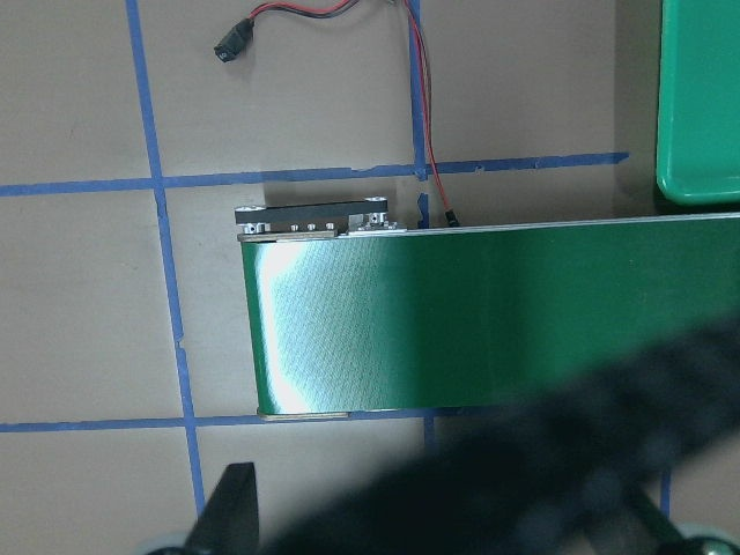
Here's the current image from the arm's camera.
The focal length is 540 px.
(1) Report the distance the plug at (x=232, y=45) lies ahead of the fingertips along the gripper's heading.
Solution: 0.310m
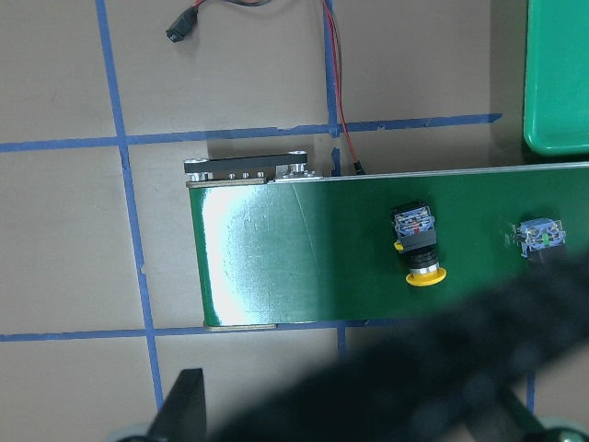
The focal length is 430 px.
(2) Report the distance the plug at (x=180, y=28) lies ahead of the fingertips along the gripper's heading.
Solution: 0.303m
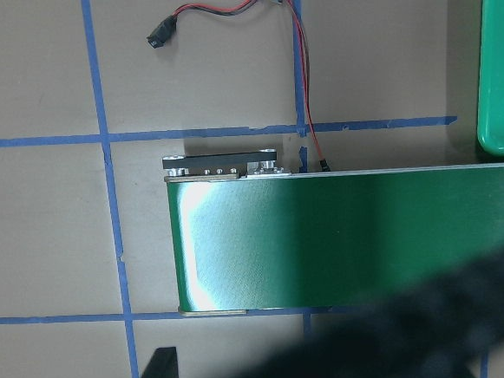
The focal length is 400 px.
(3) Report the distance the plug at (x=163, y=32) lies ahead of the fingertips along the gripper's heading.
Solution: 0.311m
